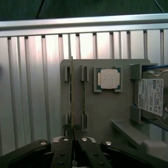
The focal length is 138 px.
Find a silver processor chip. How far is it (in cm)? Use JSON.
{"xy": [108, 78], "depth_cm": 30.1}
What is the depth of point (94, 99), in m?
0.32
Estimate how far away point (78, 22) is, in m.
0.32
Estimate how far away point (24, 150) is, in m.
0.09
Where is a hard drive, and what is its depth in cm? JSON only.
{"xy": [152, 96], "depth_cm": 24.6}
